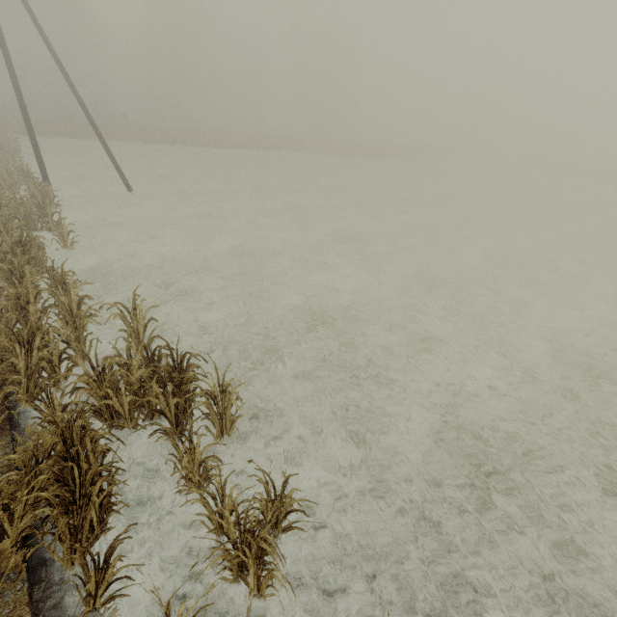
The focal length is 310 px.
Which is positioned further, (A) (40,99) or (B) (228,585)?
(A) (40,99)

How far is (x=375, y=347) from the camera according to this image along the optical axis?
854 centimetres

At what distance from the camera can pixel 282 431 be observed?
598 centimetres

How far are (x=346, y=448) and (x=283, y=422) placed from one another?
1.31 meters

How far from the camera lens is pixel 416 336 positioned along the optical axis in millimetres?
9180

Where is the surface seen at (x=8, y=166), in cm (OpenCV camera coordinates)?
(-1508, -714, 1549)

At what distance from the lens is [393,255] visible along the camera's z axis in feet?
48.1

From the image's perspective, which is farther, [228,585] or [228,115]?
[228,115]

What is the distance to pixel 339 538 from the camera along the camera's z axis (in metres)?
4.54

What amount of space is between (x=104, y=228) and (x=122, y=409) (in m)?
11.9

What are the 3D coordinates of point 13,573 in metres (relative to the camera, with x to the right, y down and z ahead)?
(-3.46, 3.10, 3.61)

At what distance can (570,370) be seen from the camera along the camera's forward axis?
8500mm

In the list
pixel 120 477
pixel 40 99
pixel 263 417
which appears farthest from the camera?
pixel 40 99

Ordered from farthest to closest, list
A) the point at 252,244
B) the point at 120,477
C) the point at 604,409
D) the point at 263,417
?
the point at 252,244 → the point at 604,409 → the point at 263,417 → the point at 120,477

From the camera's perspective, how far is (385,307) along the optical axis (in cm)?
1051

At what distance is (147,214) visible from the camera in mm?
16281

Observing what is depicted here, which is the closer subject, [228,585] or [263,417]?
[228,585]

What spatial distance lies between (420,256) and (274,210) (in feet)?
30.7

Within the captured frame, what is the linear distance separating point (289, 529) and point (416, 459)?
2.77 m
